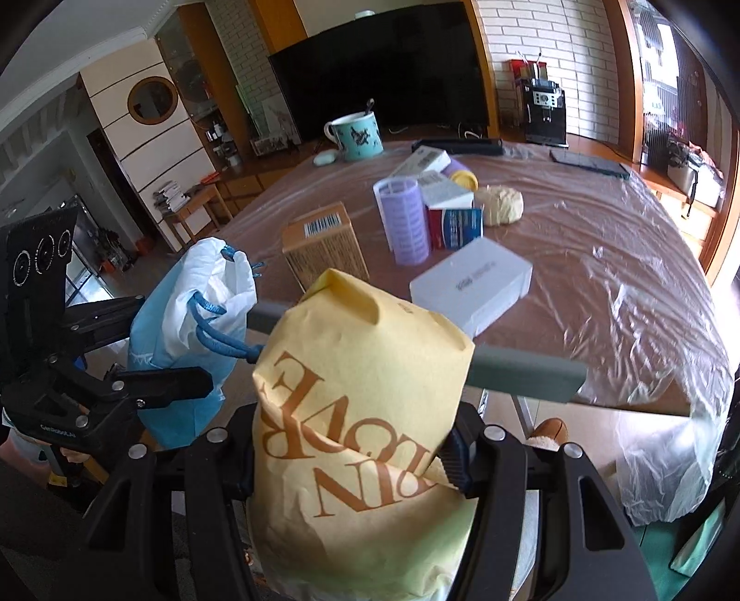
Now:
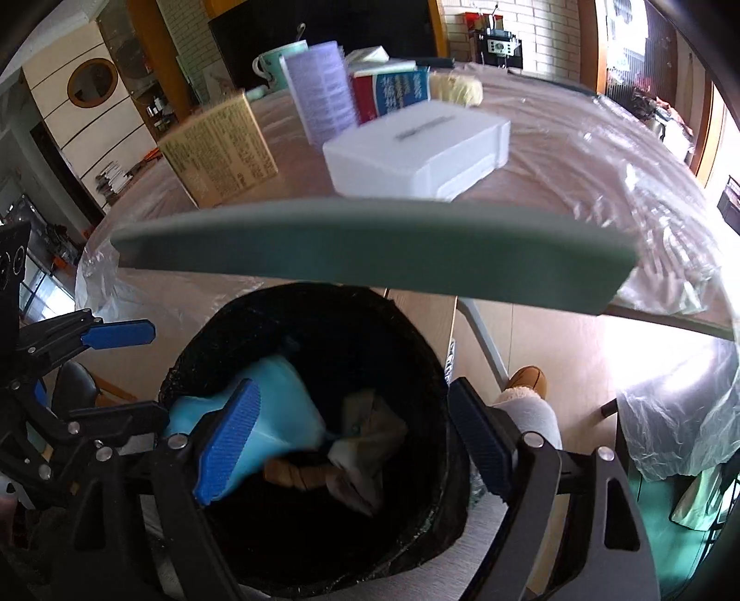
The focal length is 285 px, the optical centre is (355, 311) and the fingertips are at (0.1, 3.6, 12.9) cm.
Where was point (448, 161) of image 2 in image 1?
[486, 309]
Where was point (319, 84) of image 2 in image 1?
[405, 219]
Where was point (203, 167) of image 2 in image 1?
[316, 271]
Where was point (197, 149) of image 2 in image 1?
[313, 259]
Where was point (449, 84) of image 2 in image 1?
[497, 205]
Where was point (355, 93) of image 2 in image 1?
[428, 221]
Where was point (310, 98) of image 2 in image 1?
[396, 227]
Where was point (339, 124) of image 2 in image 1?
[415, 248]
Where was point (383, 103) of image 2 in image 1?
[448, 231]
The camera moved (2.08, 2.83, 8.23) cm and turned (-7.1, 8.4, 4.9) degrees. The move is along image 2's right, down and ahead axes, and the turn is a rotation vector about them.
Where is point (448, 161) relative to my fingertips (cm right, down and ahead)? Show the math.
Match in image 1: (486, 309)
Lens distortion: too large to triangulate
Depth ≈ 9.3 cm
Right of the camera ≈ 3.5 cm
Down from the camera ≈ -5.7 cm
Offset = (right, down, depth) - fingertips = (3.5, -5.7, 9.3) - (0.1, 3.6, 12.9) = (3.4, -9.3, -3.6) cm
Between the fingers? no
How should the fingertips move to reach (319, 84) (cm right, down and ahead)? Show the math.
Match in image 1: (405, 219)
Lens distortion: too large to triangulate
Depth ≈ 12.0 cm
Right of the camera ≈ -2.0 cm
Down from the camera ≈ -12.5 cm
Offset = (right, down, depth) - fingertips = (-2.0, -12.5, 12.0) - (0.1, 3.6, 12.9) = (-2.1, -16.1, -0.9) cm
Between the fingers? no
